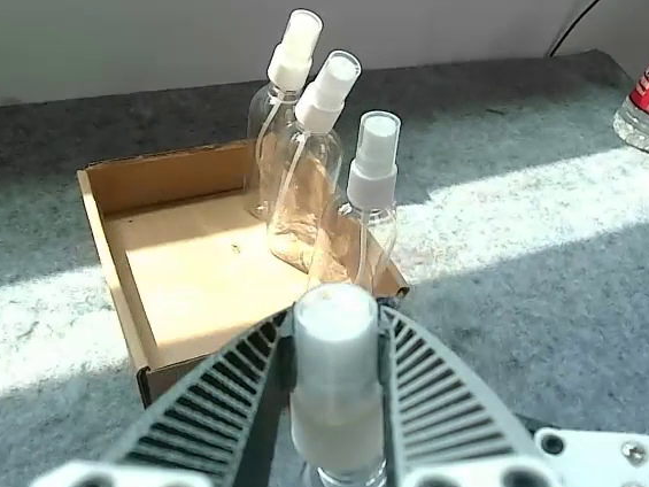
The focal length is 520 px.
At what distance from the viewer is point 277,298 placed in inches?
12.83

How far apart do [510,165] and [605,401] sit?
0.229 m

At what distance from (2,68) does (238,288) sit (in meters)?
0.257

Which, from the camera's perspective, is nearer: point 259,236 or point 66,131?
point 259,236

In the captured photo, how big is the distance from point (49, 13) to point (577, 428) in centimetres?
44.8

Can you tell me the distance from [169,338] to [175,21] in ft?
0.884

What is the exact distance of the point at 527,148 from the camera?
1.628 feet

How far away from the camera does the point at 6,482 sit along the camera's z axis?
23.3 centimetres

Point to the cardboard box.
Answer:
[110,217]

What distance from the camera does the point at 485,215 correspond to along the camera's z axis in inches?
16.40

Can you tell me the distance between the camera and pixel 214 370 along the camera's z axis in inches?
4.19

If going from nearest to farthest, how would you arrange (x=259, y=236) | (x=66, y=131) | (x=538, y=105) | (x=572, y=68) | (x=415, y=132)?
(x=259, y=236) < (x=66, y=131) < (x=415, y=132) < (x=538, y=105) < (x=572, y=68)

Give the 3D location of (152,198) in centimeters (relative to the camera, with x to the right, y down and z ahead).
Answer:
(-11.8, -3.1, 35.7)

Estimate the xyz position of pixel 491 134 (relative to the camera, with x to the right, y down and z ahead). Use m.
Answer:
(0.161, -0.105, 0.505)

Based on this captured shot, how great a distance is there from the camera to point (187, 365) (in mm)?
243

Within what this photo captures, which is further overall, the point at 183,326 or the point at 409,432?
the point at 183,326

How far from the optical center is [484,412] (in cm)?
9.2

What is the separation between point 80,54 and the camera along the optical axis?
1.347 feet
